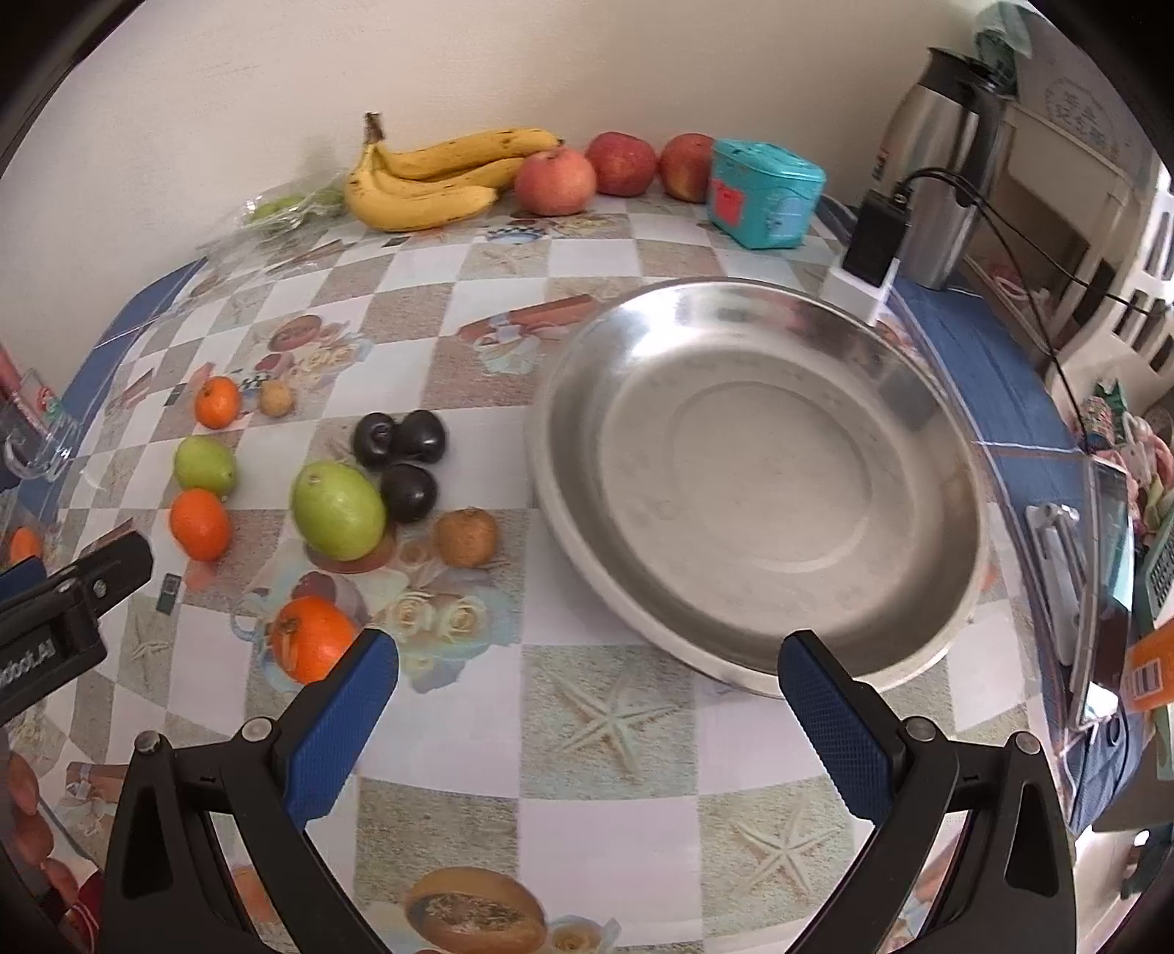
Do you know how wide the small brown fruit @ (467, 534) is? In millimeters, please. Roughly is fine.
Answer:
26 millimetres
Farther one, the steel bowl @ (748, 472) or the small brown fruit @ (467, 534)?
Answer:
the steel bowl
